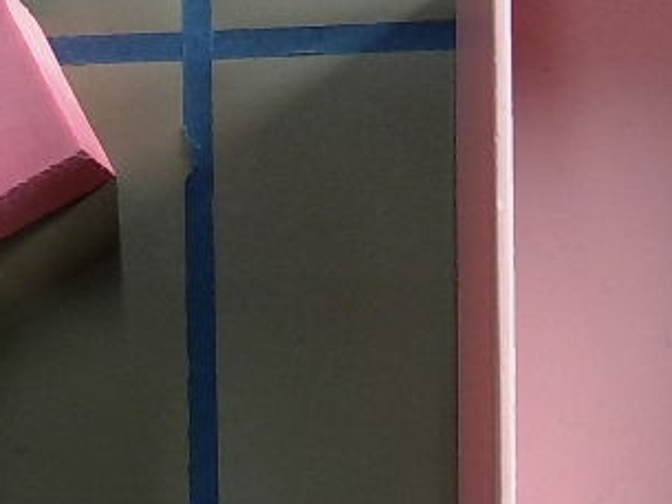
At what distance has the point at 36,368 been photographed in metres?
0.340

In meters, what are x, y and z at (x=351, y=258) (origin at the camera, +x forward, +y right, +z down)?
(0.347, 0.005, 0.002)

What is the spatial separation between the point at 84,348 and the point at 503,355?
0.157 meters

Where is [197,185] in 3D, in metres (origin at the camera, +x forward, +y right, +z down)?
(0.346, -0.047, -0.023)

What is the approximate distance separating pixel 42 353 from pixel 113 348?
0.025 meters

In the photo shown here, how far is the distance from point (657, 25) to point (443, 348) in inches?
5.03

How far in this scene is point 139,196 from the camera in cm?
34.5

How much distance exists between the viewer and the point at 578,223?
34.9cm

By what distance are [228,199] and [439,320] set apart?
82mm

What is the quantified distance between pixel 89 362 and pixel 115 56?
106 millimetres

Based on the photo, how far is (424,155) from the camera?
350 millimetres

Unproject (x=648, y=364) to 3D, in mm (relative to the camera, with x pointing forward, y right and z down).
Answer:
(347, 101, 37)

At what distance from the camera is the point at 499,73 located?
25.0cm

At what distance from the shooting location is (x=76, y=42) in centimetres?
34.7

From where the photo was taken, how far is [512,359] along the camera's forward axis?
245mm

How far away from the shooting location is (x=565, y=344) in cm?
34.6

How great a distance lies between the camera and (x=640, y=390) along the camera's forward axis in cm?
34.7

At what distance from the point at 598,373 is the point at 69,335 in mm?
176
